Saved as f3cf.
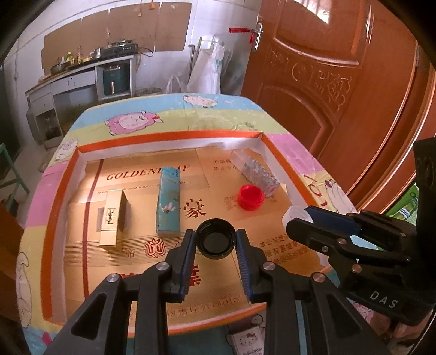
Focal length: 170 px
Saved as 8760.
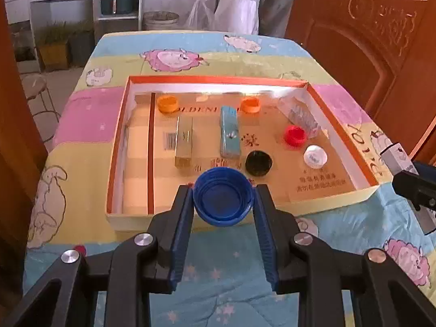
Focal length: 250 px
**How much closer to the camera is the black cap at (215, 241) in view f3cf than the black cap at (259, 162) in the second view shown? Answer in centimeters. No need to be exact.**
16 cm

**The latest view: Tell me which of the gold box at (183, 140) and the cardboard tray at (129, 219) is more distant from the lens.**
The gold box

